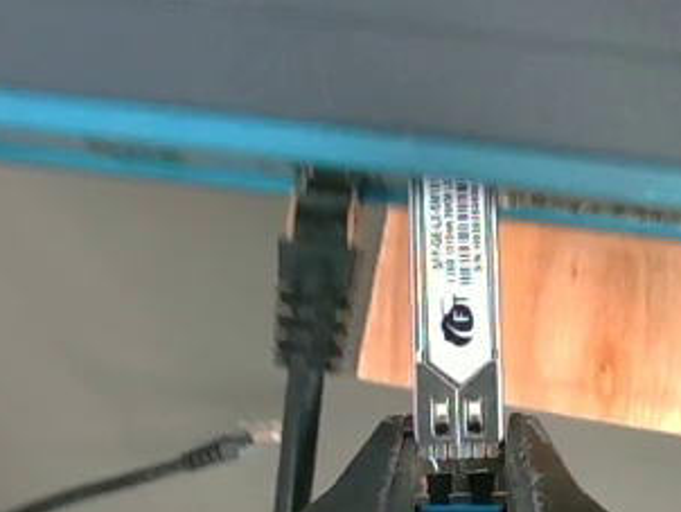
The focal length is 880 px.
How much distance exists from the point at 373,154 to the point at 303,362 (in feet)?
0.13

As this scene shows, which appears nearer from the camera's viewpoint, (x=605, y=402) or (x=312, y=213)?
(x=312, y=213)

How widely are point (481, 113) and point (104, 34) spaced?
56mm

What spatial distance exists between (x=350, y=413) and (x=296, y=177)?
27.7 cm

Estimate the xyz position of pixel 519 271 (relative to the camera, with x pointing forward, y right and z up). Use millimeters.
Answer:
(410, 85, -7)

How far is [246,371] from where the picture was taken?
1.402 feet

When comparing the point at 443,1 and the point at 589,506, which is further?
the point at 443,1

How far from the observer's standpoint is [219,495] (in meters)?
0.42

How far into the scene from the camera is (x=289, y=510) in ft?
0.49

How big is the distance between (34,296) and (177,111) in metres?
0.34

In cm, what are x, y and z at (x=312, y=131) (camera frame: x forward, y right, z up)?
(13.0, -0.4, 1.8)

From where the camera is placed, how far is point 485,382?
0.430 ft

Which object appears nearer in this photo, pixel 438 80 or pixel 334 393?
pixel 438 80

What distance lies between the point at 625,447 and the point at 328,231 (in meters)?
0.29

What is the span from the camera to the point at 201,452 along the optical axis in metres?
0.42

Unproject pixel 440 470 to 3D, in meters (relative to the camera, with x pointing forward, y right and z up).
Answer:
(0.130, 0.015, -0.032)

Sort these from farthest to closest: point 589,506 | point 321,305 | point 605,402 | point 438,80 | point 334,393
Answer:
point 334,393 → point 605,402 → point 321,305 → point 438,80 → point 589,506

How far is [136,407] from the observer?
43.1 cm

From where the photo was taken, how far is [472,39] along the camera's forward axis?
12.8cm

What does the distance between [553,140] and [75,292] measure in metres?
0.36

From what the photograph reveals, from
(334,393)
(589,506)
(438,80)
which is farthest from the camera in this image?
(334,393)

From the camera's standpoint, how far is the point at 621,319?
0.40 metres

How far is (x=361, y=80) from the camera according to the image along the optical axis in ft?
0.42
